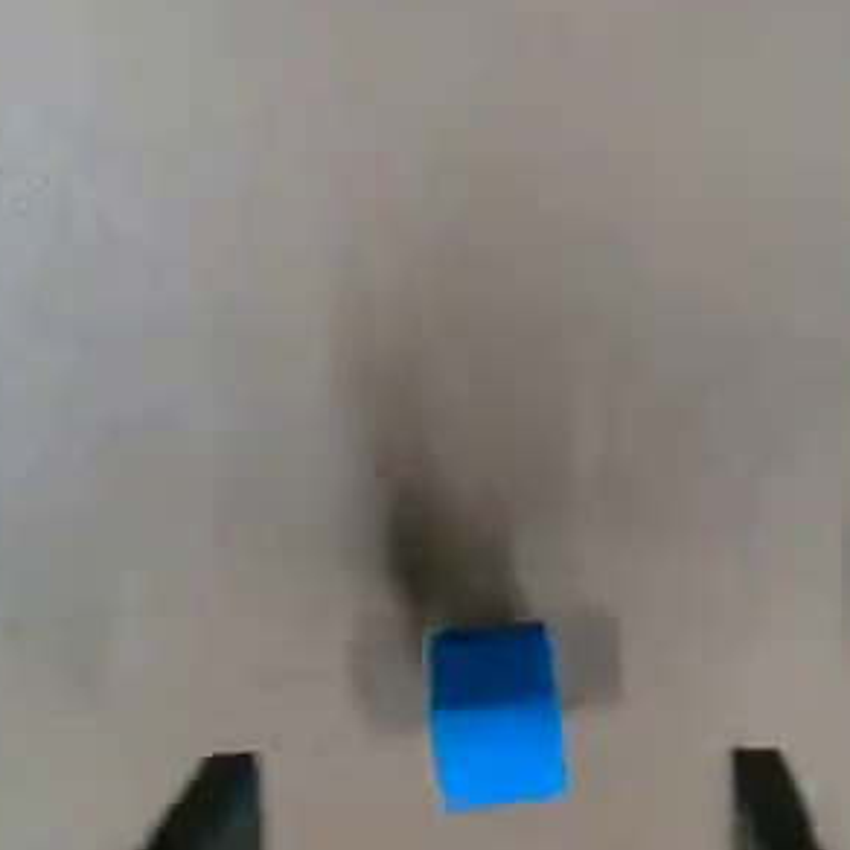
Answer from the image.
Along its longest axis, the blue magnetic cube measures 27mm.
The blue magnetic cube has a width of 19mm.
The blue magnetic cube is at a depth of 164mm.
